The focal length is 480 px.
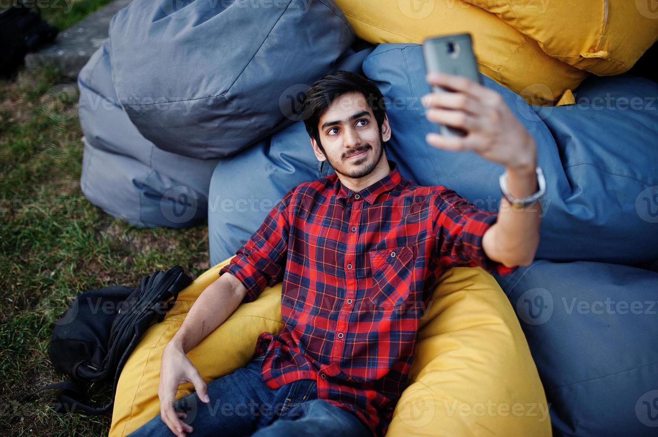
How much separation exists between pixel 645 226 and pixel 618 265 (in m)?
0.15

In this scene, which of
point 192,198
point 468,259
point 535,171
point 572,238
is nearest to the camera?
point 535,171

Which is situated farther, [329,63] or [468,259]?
[329,63]

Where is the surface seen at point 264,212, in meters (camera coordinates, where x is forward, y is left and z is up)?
(1.75, 0.24, 0.02)

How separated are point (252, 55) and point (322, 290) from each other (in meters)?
0.82

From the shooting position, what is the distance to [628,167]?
4.86ft

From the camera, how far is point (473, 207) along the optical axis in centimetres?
125

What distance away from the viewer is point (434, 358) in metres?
1.37

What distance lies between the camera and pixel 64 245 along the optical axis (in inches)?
86.0

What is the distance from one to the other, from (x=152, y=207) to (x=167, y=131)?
53 cm

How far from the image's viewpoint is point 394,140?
67.3 inches

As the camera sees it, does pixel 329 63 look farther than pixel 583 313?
Yes

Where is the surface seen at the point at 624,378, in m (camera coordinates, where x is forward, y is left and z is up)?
(1.32, -0.81, -0.44)

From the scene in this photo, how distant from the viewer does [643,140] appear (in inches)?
60.5

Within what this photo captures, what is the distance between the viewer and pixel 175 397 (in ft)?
4.49

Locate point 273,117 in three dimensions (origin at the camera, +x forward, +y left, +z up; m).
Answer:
(1.72, 0.20, 0.36)

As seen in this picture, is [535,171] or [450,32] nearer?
[535,171]

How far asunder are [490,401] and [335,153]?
0.82 m

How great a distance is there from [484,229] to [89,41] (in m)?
3.10

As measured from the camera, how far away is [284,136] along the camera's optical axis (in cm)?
178

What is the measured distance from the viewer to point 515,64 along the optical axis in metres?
1.59

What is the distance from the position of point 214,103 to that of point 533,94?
3.63ft

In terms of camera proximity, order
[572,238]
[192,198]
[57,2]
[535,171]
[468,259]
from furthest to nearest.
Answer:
1. [57,2]
2. [192,198]
3. [572,238]
4. [468,259]
5. [535,171]
